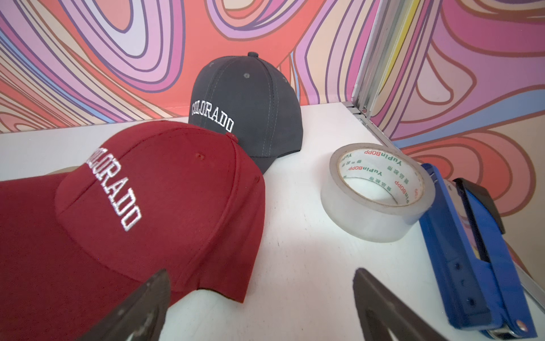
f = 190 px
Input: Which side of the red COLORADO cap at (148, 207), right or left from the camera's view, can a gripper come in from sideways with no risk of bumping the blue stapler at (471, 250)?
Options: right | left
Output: left
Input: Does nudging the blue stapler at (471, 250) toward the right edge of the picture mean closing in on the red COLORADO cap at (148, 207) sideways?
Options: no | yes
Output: no
